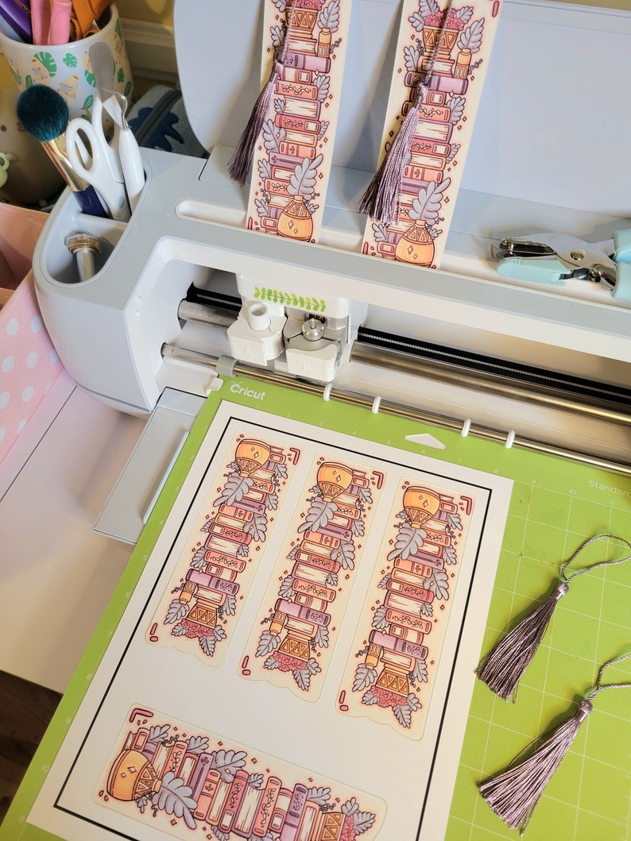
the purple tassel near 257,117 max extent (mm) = 134
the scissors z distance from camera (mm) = 671
